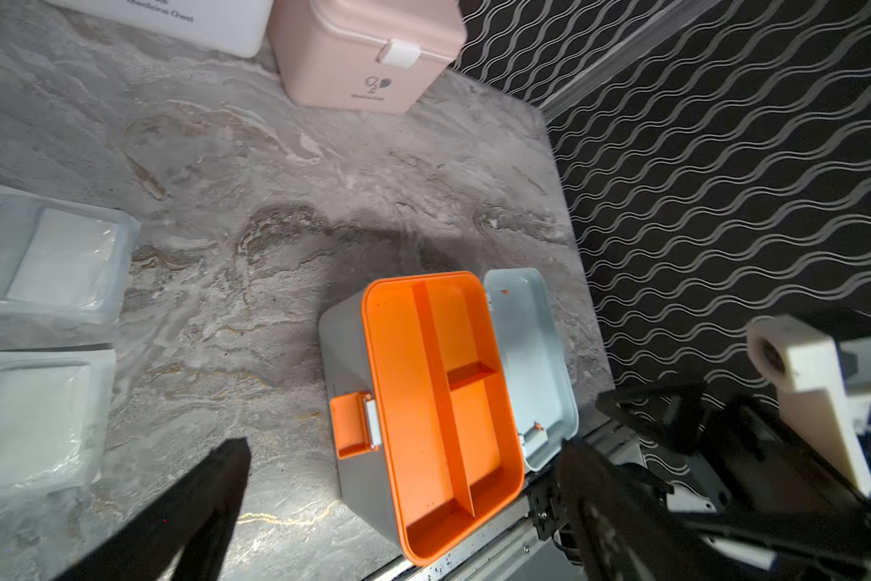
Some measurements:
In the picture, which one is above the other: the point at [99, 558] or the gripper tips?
the gripper tips
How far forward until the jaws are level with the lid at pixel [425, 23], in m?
0.413
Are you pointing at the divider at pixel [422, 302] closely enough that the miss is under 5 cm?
no
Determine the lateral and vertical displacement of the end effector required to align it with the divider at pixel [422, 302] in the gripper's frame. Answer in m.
right by 0.016, then down by 0.085
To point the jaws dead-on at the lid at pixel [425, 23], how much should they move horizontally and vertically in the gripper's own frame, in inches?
right by 0.9, then up by 6.5
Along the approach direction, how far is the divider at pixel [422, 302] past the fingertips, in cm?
22.4
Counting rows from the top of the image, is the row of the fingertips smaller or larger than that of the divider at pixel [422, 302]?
larger
